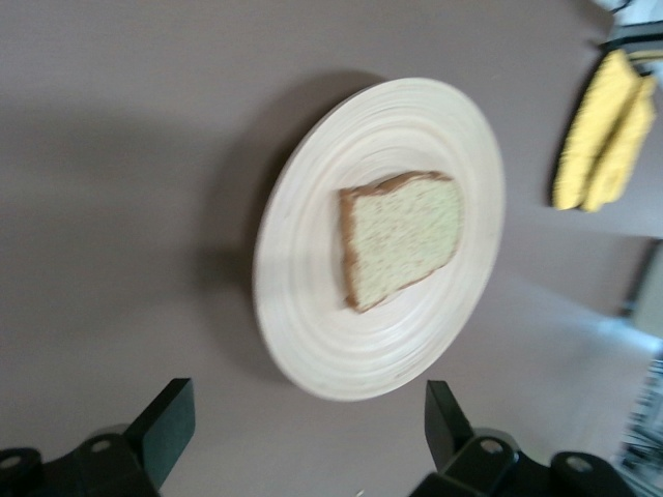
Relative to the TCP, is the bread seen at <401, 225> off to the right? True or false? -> true
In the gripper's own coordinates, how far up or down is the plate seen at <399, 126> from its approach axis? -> Move 15.6cm up.
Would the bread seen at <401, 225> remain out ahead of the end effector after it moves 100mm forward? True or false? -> true
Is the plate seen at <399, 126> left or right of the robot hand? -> Going by the photo, right.
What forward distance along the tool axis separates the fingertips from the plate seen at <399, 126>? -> About 20.1cm.
